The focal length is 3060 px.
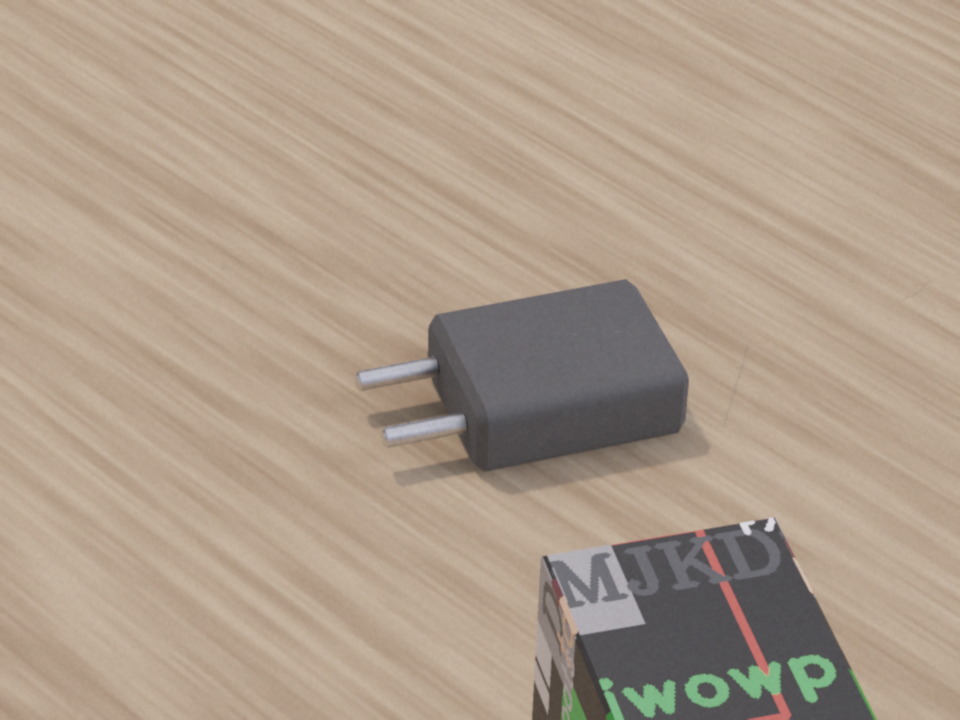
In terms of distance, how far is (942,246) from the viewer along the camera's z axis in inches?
27.74

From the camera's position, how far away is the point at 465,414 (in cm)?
63.8

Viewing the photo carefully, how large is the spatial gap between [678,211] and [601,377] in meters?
0.086

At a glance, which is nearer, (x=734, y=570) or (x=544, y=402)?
(x=734, y=570)

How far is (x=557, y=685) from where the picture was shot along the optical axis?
0.500 metres

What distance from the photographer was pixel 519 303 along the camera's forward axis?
0.656 m

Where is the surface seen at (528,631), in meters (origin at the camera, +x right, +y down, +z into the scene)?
(0.010, 0.054, 0.604)

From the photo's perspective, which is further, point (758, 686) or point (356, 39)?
point (356, 39)

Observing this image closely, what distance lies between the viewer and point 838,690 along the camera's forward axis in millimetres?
475

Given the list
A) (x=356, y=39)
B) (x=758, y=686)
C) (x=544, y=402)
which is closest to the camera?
(x=758, y=686)

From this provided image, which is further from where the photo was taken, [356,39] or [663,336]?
[356,39]

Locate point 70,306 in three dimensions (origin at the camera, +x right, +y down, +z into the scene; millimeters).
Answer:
(-91, -12, 679)

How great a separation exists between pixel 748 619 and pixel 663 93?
283 mm

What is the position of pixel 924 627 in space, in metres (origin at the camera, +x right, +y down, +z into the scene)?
(0.088, 0.053, 0.608)

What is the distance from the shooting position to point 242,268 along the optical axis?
27.20 inches

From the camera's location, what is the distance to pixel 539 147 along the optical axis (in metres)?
0.730

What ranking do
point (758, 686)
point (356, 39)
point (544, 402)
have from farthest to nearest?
point (356, 39), point (544, 402), point (758, 686)

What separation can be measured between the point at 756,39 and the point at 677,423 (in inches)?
6.15

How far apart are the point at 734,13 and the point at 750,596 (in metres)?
0.313

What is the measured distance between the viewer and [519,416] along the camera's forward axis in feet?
2.069

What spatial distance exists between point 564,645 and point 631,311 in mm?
174

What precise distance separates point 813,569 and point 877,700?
1.48 inches

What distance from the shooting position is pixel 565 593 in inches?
19.30
